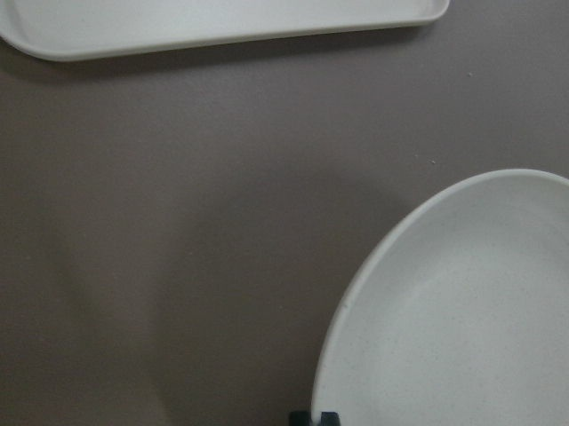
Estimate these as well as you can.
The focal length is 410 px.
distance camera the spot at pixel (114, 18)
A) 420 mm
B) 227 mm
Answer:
B)
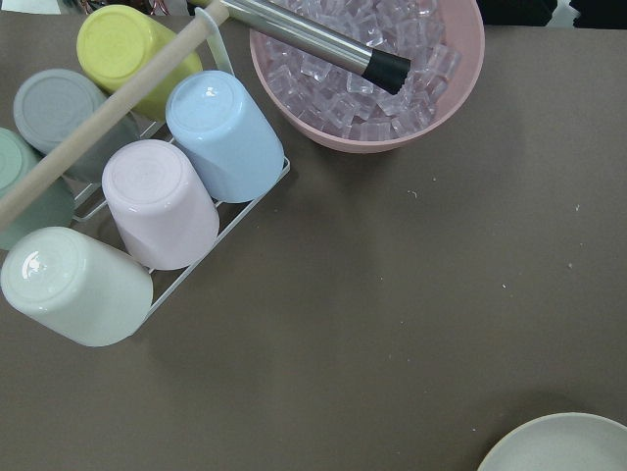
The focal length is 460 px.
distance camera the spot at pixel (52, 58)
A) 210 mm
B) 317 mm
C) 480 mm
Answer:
C)
